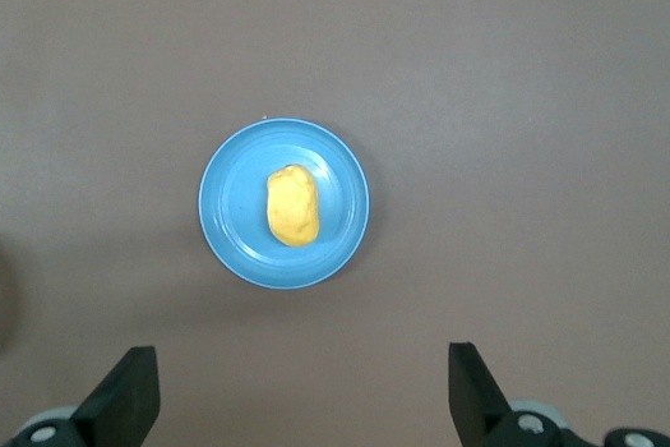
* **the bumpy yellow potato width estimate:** 2 inches
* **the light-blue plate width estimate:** 8 inches
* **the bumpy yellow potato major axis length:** 3 inches
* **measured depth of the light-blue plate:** 23 inches
